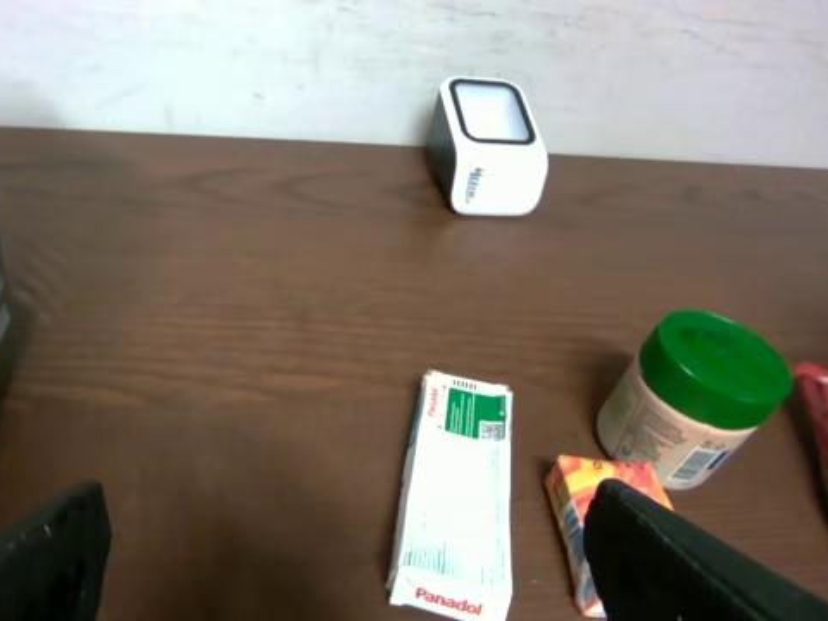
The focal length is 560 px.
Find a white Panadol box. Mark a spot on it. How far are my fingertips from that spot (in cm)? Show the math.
Where the fingertips would meet: pixel (341, 510), depth ≈ 9.5 cm
White Panadol box: pixel (452, 549), depth ≈ 25.6 cm
Forward = object depth − fingertip depth = 25.6 − 9.5 = 16.1 cm
Right of the fingertips ≈ 4.9 cm
Down from the fingertips ≈ 7.5 cm
Distance = √(forward² + right² + down²) = √(16.1² + 4.9² + 7.5²) = 18.4 cm
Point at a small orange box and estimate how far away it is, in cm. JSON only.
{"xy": [578, 473], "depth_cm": 28.7}
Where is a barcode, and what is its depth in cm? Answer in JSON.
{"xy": [490, 430], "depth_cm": 31.0}
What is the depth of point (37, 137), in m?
0.548
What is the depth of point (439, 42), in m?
0.558
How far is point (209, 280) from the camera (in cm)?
41.5
